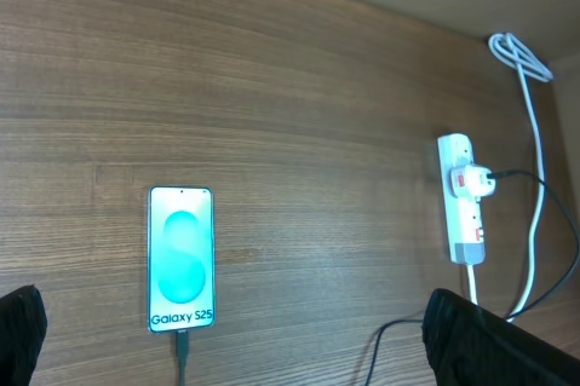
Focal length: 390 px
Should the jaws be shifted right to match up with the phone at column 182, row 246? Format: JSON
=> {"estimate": false}
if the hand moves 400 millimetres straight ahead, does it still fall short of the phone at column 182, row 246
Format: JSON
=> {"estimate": false}
